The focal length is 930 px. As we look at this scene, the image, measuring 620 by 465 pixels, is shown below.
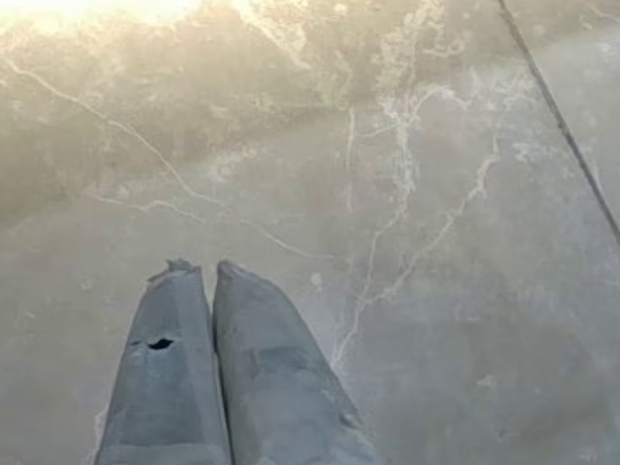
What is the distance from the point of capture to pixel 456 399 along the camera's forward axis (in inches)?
25.91

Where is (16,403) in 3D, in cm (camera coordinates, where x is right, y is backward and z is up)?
(-20.1, -59.8, -11.6)

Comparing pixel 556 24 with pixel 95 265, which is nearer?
pixel 95 265

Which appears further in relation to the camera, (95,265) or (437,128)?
(437,128)

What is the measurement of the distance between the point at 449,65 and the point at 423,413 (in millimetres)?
272

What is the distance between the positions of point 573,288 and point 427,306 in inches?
4.20

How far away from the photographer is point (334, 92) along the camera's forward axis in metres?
0.730

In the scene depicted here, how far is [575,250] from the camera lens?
2.351 feet

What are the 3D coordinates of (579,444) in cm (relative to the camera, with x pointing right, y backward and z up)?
(17.9, -66.3, -14.7)

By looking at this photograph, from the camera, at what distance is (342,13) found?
2.486 ft

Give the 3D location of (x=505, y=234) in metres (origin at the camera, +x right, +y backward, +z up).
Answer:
(0.136, -0.712, -0.005)

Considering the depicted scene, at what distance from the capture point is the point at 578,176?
739 mm

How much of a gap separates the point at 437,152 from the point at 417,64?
0.074 m

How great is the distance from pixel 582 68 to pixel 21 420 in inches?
19.68

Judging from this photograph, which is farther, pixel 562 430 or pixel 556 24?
pixel 556 24

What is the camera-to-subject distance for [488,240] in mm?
708

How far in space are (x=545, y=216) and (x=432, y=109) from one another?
114mm

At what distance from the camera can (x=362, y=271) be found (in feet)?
2.233

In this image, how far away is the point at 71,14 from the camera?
71.7 centimetres

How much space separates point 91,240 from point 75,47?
0.522 ft

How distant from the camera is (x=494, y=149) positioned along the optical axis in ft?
2.414
